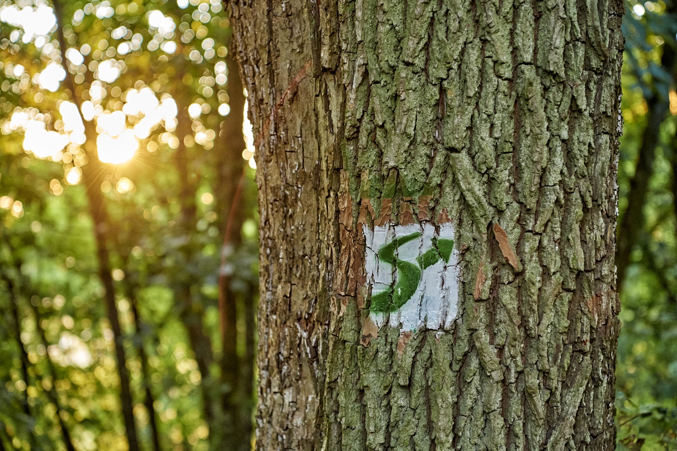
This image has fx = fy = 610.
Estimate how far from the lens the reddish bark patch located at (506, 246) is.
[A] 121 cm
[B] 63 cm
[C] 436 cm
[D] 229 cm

[B]

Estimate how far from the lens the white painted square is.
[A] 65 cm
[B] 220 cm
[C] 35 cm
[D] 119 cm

[A]

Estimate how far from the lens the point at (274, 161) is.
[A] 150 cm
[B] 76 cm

[B]

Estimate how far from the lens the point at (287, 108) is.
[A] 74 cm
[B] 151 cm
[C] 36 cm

[A]

